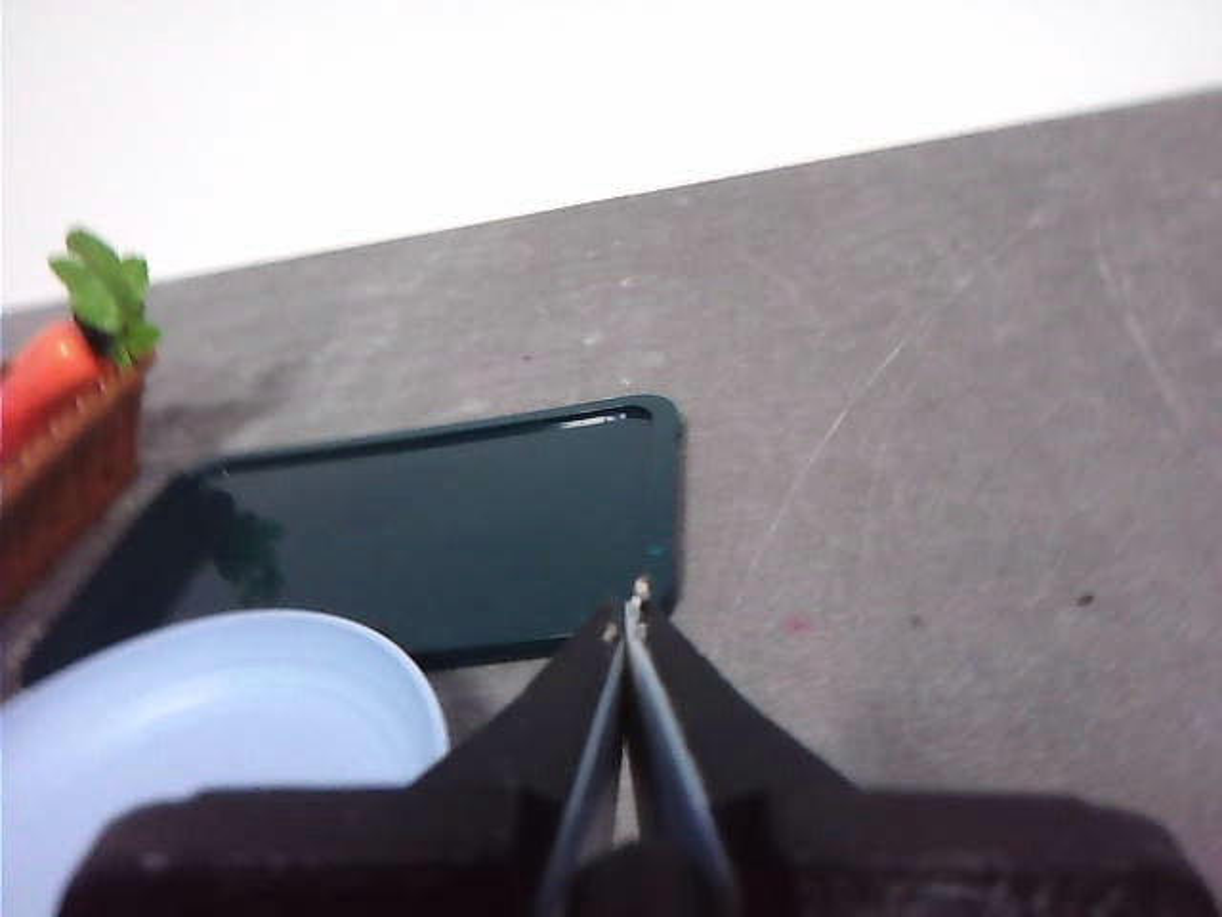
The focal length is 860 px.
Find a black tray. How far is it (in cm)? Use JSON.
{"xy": [472, 539], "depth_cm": 36.2}
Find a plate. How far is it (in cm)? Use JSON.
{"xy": [249, 698], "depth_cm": 30.9}
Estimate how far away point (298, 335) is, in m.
0.611
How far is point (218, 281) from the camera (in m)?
0.753
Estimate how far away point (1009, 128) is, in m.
0.666
